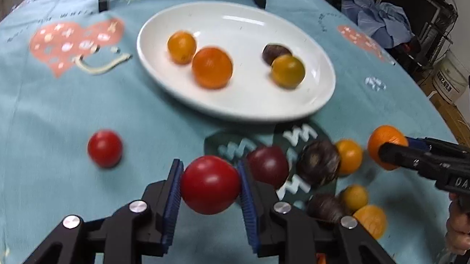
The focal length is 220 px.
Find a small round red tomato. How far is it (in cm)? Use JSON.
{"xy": [210, 181], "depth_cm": 10.0}
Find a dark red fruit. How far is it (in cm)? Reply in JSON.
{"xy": [268, 163], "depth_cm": 16.2}
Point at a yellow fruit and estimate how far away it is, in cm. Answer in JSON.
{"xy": [354, 196], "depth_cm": 16.1}
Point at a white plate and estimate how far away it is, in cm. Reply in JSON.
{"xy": [240, 30], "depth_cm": 35.2}
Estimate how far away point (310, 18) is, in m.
0.451
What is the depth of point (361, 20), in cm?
88.1
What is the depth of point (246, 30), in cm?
35.3
